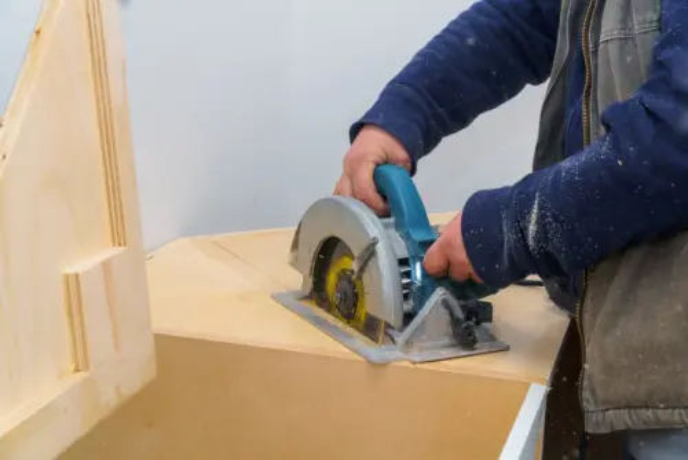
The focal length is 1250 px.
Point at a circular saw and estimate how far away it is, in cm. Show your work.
Location: (385, 280)
Edge pixels: (303, 216), (493, 351)
Apparent size = sqrt((493 - 303)^2 + (351 - 216)^2) = 233 px
Real size: about 26.7 cm
Distance = focal length * real size / apparent size = 1250 * 26.7 / 233 = 143.2 cm
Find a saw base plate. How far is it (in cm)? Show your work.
Location: (388, 346)
Edge pixels: (273, 296), (507, 349)
Apparent size = sqrt((507 - 273)^2 + (349 - 296)^2) = 240 px
Real size: about 27.0 cm
Distance = focal length * real size / apparent size = 1250 * 27.0 / 240 = 140.6 cm
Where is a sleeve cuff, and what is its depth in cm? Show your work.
Location: (496, 237)
Edge pixels: (485, 190), (505, 287)
Apparent size = sqrt((505 - 485)^2 + (287 - 190)^2) = 99 px
Real size: about 10.3 cm
Distance = focal length * real size / apparent size = 1250 * 10.3 / 99 = 130.1 cm
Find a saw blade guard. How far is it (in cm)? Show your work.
Location: (357, 240)
Edge pixels: (308, 208), (402, 324)
Apparent size = sqrt((402 - 308)^2 + (324 - 208)^2) = 149 px
Real size: about 17.1 cm
Distance = focal length * real size / apparent size = 1250 * 17.1 / 149 = 143.5 cm
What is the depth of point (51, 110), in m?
1.081
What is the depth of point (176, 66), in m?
1.732
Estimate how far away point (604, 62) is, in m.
1.279
